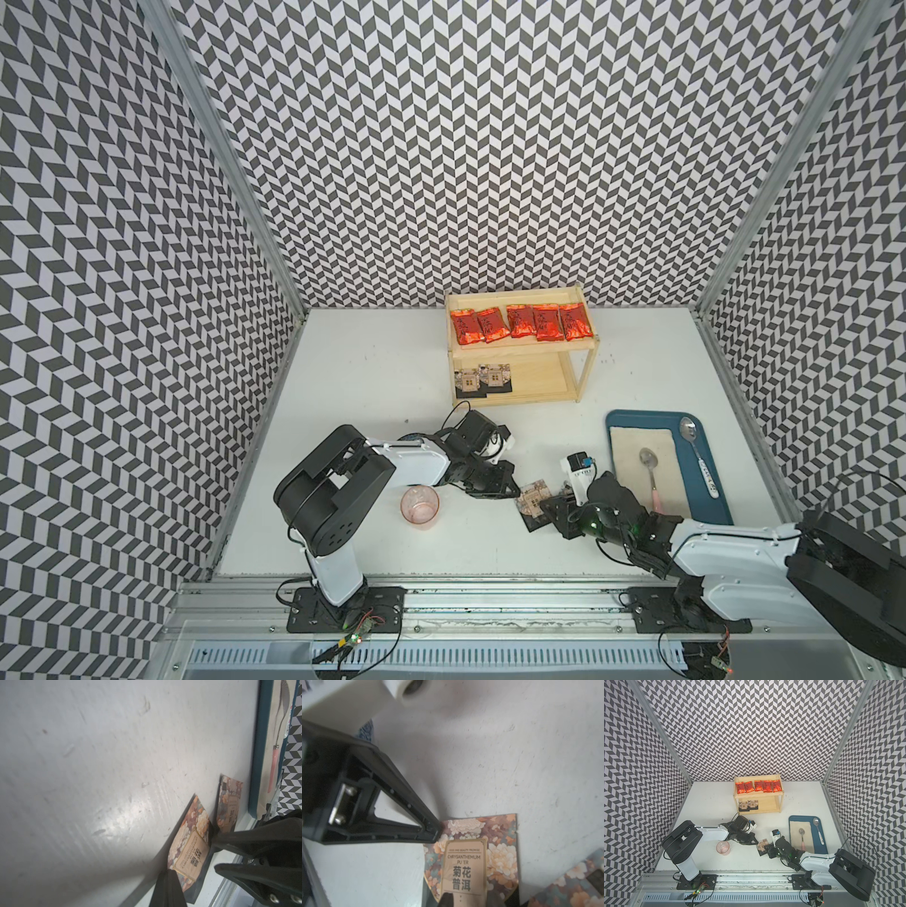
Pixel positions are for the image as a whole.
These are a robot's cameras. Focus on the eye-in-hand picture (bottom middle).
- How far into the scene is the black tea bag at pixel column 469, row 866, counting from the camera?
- 11cm.
